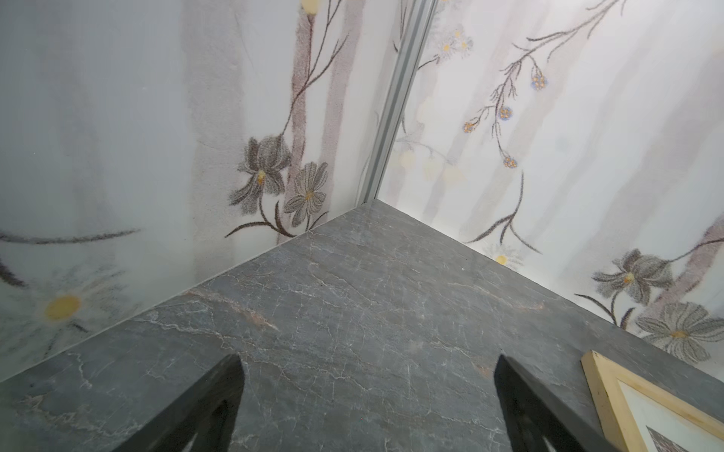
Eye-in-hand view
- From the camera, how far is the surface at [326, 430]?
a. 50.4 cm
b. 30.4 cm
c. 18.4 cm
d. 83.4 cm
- c.
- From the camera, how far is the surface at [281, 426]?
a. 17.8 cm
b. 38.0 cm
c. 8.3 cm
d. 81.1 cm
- a.
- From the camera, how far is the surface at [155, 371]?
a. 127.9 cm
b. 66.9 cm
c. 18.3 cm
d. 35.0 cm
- c.
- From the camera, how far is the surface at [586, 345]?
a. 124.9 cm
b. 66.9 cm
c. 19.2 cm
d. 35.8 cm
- d.
